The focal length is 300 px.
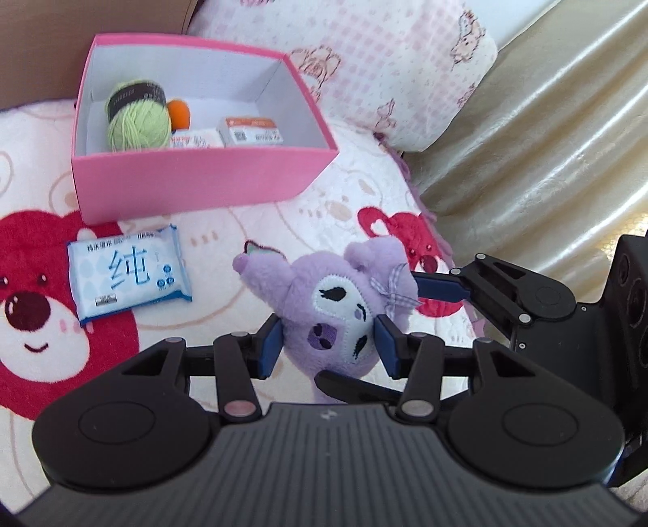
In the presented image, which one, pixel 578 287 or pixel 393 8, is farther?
pixel 578 287

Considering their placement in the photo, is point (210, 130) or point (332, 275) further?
point (210, 130)

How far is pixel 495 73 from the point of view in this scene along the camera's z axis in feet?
2.172

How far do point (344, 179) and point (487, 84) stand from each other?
592mm

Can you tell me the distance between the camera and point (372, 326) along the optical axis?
0.149 metres

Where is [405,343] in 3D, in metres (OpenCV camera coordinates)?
(0.031, 0.036, 0.111)

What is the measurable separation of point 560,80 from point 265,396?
37.97 inches

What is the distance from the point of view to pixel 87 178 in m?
0.187

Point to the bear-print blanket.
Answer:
(33, 276)

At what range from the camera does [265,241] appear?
1.202 feet

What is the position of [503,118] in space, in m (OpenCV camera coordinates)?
(0.496, -0.369, 0.686)

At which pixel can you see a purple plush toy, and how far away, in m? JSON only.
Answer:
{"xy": [332, 304], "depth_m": 0.145}

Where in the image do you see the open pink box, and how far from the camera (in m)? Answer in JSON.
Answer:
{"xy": [195, 183], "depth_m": 0.276}

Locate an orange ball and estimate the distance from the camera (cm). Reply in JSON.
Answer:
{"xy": [179, 114], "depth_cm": 32.8}

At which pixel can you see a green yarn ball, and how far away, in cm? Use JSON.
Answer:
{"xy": [138, 126], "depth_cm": 25.0}

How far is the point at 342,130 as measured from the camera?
569 mm

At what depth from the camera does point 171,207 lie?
0.296m

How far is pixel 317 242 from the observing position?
16.09 inches

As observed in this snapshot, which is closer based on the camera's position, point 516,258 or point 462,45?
point 462,45

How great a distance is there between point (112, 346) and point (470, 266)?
30.8 centimetres

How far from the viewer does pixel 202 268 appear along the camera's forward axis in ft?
1.004

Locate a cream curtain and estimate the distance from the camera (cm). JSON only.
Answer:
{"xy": [547, 162], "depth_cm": 60.6}

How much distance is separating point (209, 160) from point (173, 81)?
21.2 cm
